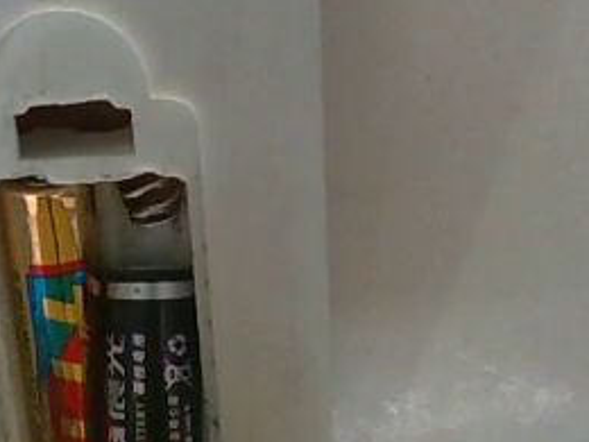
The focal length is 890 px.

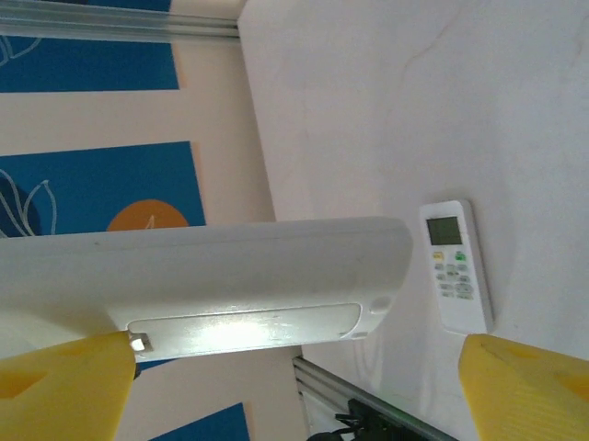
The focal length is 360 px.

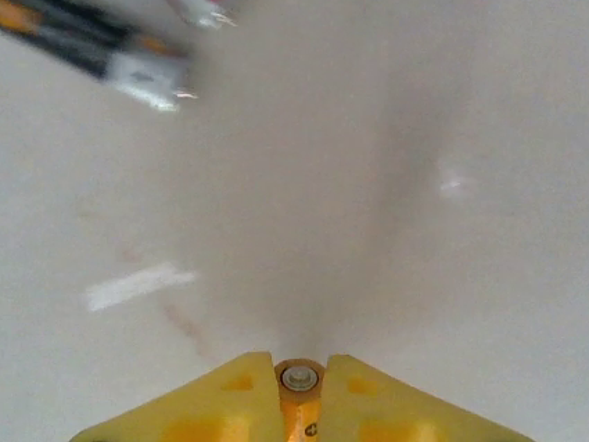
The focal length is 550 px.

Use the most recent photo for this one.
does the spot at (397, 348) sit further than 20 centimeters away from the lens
No.

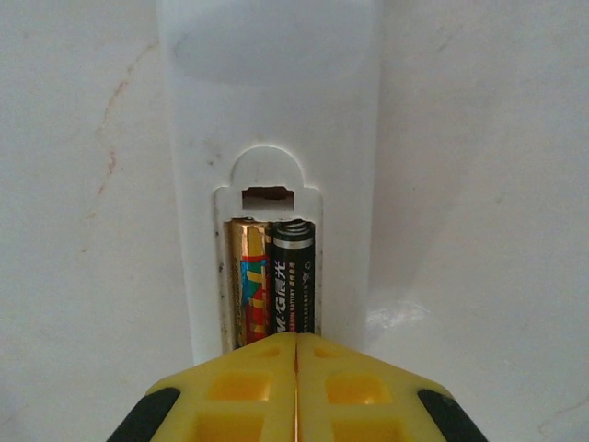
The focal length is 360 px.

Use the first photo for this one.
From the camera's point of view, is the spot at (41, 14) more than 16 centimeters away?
No.

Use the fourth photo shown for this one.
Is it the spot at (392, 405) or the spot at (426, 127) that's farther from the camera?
The spot at (426, 127).

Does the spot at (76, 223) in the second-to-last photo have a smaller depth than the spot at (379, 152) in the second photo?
Yes.

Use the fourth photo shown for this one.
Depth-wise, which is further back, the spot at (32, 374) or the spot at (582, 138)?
The spot at (32, 374).

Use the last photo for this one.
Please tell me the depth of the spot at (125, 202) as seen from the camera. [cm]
About 10.6 centimeters.

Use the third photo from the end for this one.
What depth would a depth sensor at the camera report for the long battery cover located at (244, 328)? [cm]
About 9.5 centimeters.

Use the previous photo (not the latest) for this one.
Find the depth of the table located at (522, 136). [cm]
About 8.8 centimeters.

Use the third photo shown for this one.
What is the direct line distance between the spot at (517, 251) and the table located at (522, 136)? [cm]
About 2.1 centimeters.

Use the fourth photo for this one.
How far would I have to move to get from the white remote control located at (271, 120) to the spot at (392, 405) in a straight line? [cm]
About 5.9 centimeters.

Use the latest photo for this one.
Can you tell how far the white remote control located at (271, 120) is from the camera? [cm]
About 7.7 centimeters.

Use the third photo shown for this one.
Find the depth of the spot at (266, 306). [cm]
About 10.3 centimeters.

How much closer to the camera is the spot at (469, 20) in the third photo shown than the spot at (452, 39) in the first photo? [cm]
2.2 centimeters.

